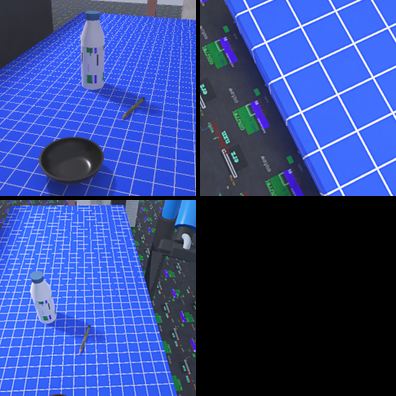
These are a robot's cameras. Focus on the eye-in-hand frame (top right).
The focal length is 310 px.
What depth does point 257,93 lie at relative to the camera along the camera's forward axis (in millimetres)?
898

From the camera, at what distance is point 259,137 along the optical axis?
0.866 meters

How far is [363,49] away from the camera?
0.733 ft

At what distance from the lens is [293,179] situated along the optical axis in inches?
33.14

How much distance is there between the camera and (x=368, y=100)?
21.4cm
